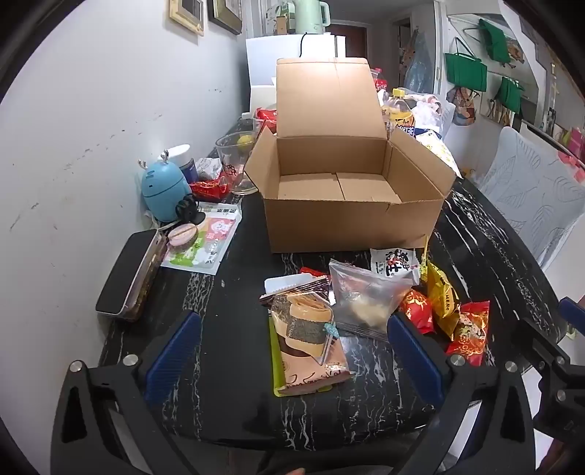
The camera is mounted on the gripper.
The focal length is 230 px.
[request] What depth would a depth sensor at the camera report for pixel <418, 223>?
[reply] Measured from the camera, pixel <418, 223> is 26.0 cm away.
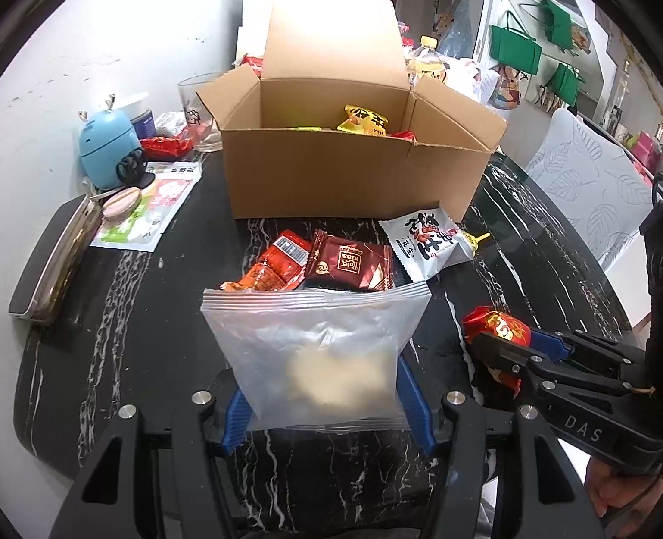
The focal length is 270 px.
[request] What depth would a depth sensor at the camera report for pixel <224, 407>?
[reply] Measured from the camera, pixel <224, 407> is 7.0 cm away.
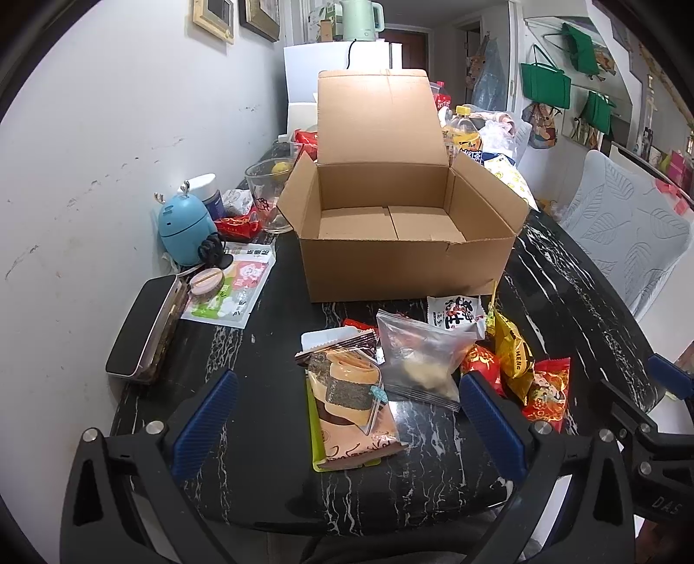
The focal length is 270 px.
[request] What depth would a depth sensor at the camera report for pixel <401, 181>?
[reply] Measured from the camera, pixel <401, 181> is 43.2 cm away.
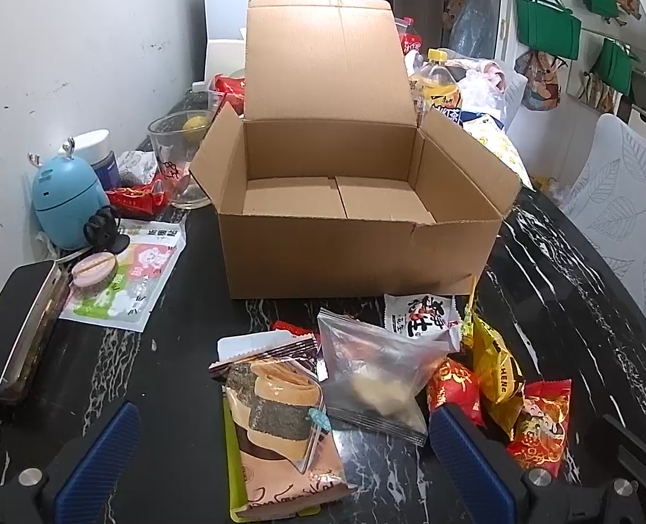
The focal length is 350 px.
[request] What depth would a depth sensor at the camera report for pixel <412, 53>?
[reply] Measured from the camera, pixel <412, 53> is 76.2 cm away.
